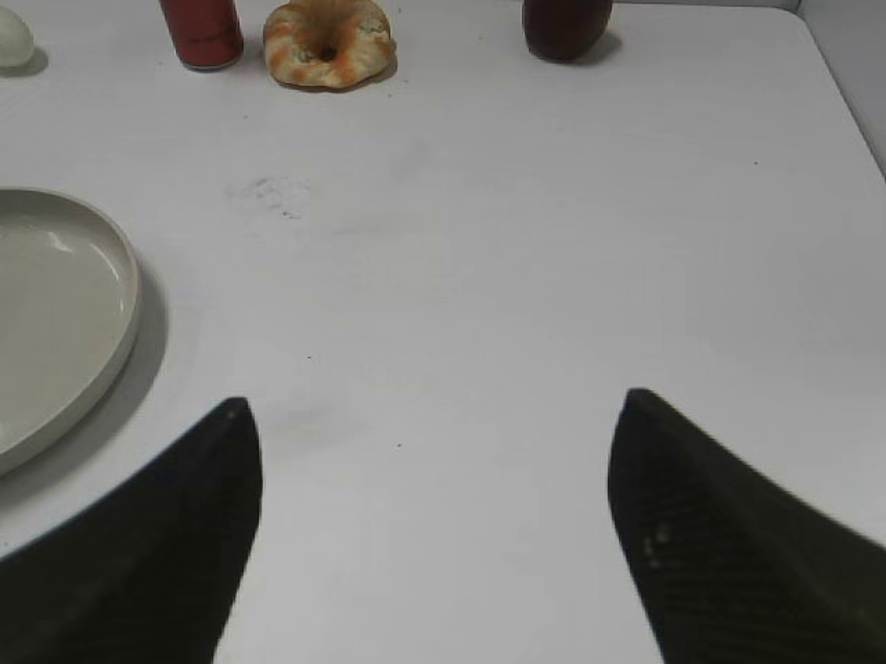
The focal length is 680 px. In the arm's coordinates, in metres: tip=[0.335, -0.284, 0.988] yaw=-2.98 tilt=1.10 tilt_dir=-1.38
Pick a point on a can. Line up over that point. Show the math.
Can: pixel (201, 29)
Spot straight below the gripper: below the image
Error right in the image ≈ -0.162 m
Error up in the image ≈ 0.389 m
Image right, in the arm's axes = (cos(yaw), sin(yaw)) = (cos(-2.98), sin(-2.98)) = (-0.987, -0.161)
Image up, in the arm's axes = (-sin(yaw), cos(yaw)) = (0.161, -0.987)
Move = error right × image right + error up × image up = -0.162 × (-0.987, -0.161) + 0.389 × (0.161, -0.987) = (0.223, -0.358) m
Goal = tip + move = (0.335, -0.284) + (0.223, -0.358) = (0.558, -0.642) m
Length of the move = √(0.223² + (-0.358)²) = 0.422 m
Lined up before moving (within 0.02 m)? 0.422 ≥ 0.02, so no
